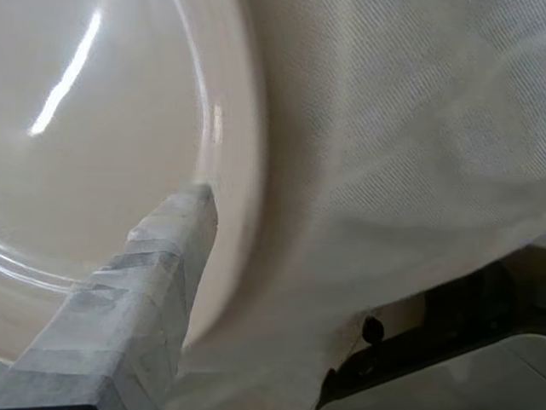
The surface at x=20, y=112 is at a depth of 7.6 in.
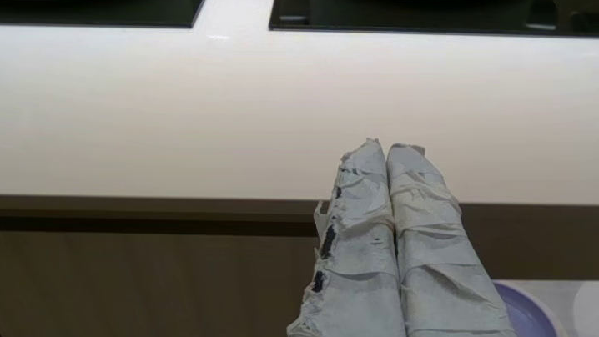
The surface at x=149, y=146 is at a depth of 17.5 in.
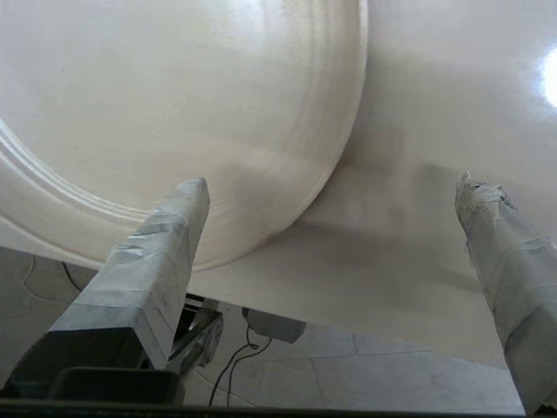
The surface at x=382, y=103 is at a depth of 6.1 in.
